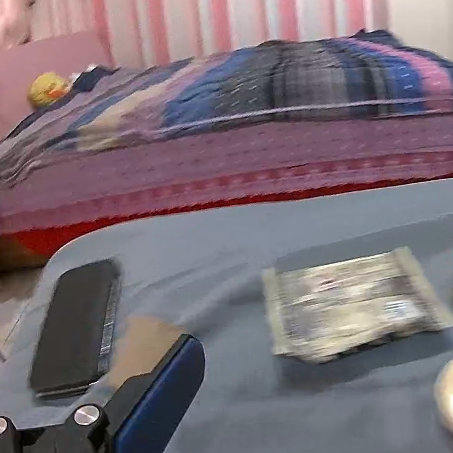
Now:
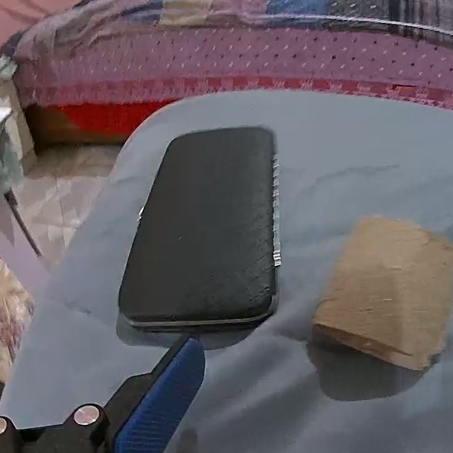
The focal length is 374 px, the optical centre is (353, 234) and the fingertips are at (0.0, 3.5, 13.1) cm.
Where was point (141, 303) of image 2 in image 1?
[43, 382]
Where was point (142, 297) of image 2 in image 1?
[41, 380]
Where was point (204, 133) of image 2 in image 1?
[79, 268]
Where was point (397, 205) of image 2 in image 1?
[176, 301]
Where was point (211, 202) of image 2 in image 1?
[75, 319]
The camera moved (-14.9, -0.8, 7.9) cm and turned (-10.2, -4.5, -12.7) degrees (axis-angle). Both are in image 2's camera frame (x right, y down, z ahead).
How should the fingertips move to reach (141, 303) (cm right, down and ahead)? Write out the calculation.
Same point in image 1: (43, 382)
Lens distortion: too large to triangulate
Estimated depth ≈ 15.3 cm
Right of the camera ≈ -10.0 cm
Down from the camera ≈ 3.2 cm
Offset = (right, down, depth) - fingertips = (-10.0, 3.2, 15.3) - (0.0, 3.5, 13.1) = (-10.0, -0.3, 2.2) cm
Between the fingers? no
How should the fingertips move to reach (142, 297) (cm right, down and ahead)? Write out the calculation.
Same point in image 1: (41, 380)
Lens distortion: too large to triangulate
Estimated depth ≈ 15.5 cm
Right of the camera ≈ -10.0 cm
Down from the camera ≈ 3.0 cm
Offset = (right, down, depth) - fingertips = (-10.0, 3.0, 15.5) - (0.0, 3.5, 13.1) = (-10.0, -0.5, 2.4) cm
Between the fingers? no
